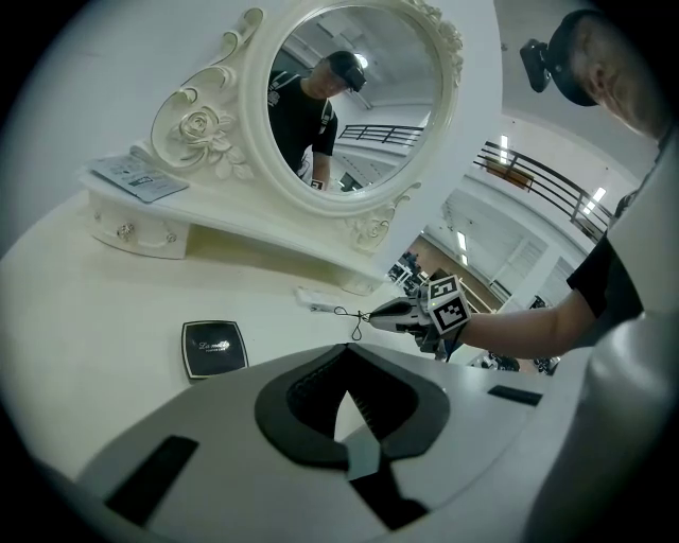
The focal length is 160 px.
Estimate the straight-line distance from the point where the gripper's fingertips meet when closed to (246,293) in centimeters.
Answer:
21.0

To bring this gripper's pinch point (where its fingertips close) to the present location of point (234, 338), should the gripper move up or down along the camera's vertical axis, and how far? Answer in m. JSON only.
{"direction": "down", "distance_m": 0.026}

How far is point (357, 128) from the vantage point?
178.94 inches

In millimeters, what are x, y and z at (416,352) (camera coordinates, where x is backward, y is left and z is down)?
(-426, -226, 253)

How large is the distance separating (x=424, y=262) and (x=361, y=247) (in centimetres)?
442.9

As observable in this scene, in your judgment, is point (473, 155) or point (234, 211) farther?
point (473, 155)

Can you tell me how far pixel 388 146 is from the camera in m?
3.594

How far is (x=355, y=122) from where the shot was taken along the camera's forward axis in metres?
4.391

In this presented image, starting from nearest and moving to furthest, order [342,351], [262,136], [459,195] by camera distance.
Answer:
[342,351] < [262,136] < [459,195]

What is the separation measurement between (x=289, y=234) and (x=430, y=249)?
15.820ft

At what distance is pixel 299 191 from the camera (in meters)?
0.321

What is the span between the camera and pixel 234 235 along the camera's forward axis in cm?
31.1

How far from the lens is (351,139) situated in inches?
181.86

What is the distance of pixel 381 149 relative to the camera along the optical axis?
12.148ft

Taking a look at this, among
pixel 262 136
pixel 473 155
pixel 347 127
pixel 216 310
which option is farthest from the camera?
pixel 347 127

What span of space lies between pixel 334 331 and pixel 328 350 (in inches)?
8.71

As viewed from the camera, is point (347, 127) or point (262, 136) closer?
point (262, 136)

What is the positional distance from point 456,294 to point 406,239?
500 mm

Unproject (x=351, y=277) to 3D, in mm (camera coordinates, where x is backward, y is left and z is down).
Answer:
(-458, -30, 24)

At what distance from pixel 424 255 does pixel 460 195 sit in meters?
2.241

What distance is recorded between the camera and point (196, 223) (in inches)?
6.61

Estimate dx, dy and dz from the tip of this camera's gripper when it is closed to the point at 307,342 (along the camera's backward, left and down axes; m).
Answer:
(-0.131, 0.063, 0.064)

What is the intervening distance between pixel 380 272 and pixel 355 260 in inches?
5.24

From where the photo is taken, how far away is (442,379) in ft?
0.192

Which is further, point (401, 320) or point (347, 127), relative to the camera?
point (347, 127)

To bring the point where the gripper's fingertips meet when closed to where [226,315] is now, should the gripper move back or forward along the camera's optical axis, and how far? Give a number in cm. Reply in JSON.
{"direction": "forward", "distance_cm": 7.7}

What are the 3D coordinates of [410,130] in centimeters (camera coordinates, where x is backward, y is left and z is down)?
(-330.2, -183.7, -369.7)
